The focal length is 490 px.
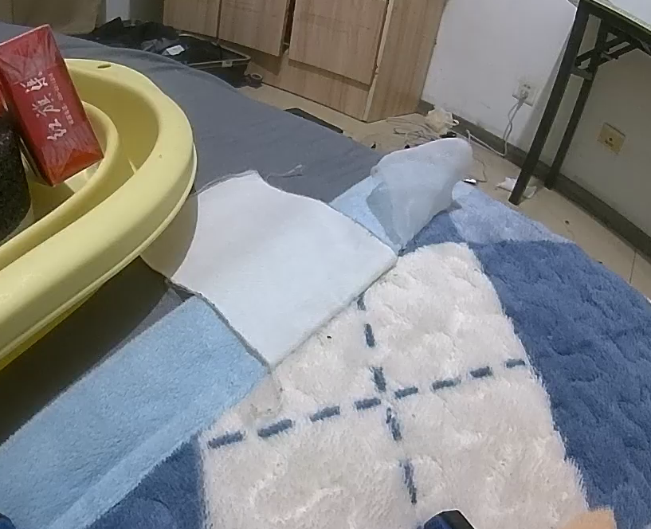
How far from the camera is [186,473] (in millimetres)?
117

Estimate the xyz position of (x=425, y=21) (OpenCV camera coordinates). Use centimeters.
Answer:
(43.4, -97.2, 176.8)

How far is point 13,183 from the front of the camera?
6.06 inches

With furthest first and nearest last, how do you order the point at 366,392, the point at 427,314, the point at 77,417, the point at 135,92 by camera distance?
the point at 135,92 → the point at 427,314 → the point at 366,392 → the point at 77,417

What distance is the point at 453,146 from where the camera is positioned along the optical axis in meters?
0.26

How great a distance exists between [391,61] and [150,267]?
1798 mm

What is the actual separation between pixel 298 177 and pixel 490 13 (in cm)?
193.0

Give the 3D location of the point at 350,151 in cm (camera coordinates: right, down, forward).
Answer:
(1.7, -6.7, 29.0)

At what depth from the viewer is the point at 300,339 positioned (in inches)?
6.41

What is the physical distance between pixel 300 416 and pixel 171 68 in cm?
31.6

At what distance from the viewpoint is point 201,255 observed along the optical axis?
0.19m

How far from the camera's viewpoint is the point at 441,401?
6.06 inches

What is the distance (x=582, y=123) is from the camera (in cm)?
176.1

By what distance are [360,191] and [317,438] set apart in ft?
0.47

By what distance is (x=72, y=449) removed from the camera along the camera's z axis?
0.11 m

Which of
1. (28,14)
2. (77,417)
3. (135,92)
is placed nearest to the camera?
(77,417)

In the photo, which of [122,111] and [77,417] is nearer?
[77,417]

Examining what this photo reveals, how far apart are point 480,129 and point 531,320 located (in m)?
1.99

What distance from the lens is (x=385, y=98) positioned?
187.3 centimetres

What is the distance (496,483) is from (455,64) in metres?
2.10

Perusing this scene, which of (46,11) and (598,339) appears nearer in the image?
(598,339)

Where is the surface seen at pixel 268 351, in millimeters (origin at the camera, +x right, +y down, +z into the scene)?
(-18, 28, 156)
